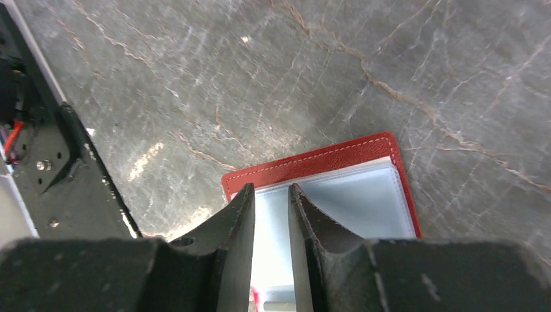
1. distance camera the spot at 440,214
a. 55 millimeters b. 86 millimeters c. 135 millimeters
c.
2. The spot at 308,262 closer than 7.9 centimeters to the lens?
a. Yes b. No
a.
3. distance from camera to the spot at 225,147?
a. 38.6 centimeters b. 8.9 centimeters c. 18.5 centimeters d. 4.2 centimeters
c.
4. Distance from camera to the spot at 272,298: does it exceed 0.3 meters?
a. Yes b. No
b.
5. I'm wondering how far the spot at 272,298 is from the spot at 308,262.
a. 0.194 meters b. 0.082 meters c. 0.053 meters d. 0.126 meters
d.
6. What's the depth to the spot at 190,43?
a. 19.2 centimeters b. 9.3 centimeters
a.
